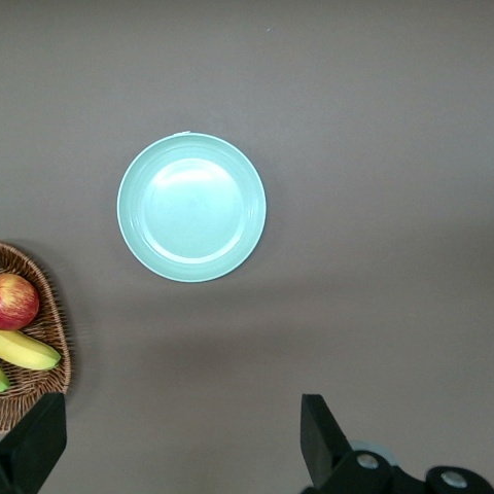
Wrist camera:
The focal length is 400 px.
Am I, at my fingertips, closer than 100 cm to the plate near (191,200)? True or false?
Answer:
true
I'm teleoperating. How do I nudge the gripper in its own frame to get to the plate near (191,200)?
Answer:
1.5 cm left; 9.8 cm up; 39.2 cm forward
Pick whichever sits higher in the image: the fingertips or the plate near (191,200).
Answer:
the plate near (191,200)
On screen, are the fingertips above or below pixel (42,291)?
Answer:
below
